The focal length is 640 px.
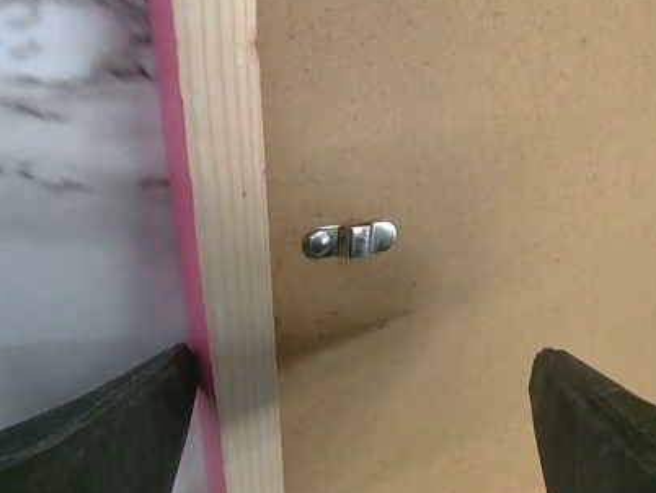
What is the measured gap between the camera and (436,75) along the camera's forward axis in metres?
0.15

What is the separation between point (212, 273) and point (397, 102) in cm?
5.8

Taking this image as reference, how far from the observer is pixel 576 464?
10.8cm

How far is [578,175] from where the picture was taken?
18.4 centimetres

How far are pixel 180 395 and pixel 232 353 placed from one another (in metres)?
0.01

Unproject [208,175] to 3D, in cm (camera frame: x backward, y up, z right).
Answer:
(-12.9, 1.4, -2.3)

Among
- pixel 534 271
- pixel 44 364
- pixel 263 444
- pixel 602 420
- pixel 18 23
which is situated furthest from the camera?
pixel 534 271

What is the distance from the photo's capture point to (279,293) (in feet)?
0.51

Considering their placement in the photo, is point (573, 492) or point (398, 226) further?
point (398, 226)

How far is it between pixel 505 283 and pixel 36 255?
0.12 meters

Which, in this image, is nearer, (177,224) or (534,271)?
(177,224)

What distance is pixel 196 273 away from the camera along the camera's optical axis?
0.454ft

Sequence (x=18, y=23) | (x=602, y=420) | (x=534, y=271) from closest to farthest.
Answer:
(x=602, y=420)
(x=18, y=23)
(x=534, y=271)

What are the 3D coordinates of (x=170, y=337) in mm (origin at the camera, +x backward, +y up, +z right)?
(-151, -21, -36)

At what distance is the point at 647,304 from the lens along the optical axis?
0.22 meters

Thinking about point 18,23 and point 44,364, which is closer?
point 18,23

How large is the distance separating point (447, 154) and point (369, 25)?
0.128 feet

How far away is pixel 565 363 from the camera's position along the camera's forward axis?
12.5 cm

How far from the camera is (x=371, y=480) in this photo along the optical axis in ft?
0.64

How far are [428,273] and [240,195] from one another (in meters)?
0.06

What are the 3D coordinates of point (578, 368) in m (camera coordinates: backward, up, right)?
(-0.120, -0.024, 0.049)

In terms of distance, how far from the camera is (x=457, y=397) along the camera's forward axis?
0.20 meters

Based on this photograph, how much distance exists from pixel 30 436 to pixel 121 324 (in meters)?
0.05
